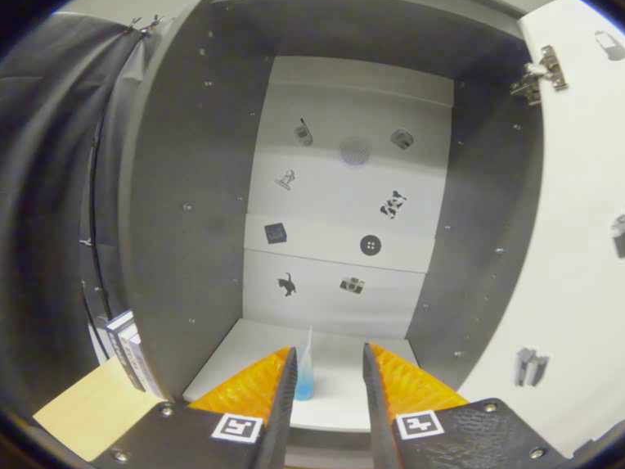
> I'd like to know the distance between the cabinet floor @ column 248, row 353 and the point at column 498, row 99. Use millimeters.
~556 mm
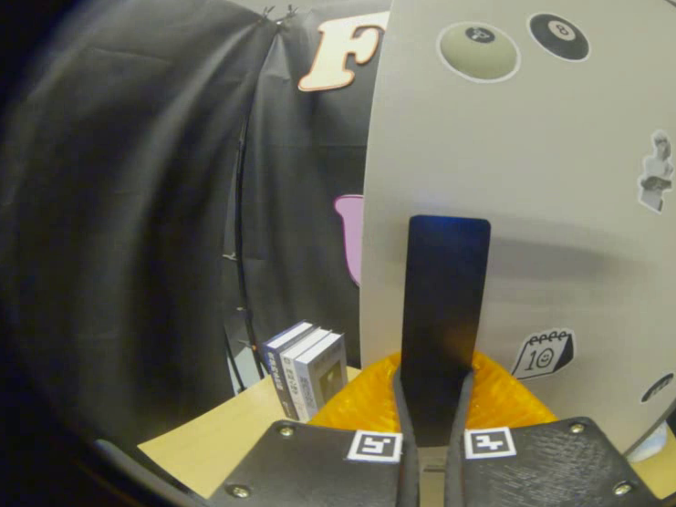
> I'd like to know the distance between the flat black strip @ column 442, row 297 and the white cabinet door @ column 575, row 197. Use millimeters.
~95 mm
